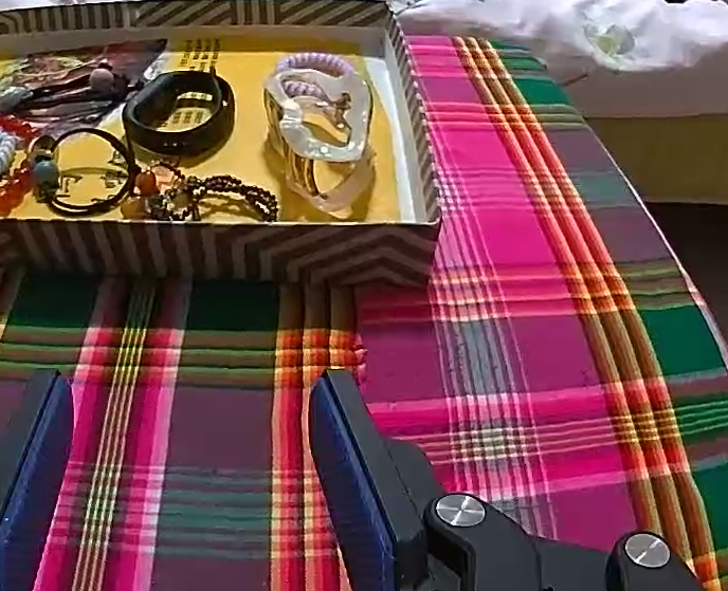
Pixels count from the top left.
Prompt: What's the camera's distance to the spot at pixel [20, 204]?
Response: It's roughly 0.285m from the lens.

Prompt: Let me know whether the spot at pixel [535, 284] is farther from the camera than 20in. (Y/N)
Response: N

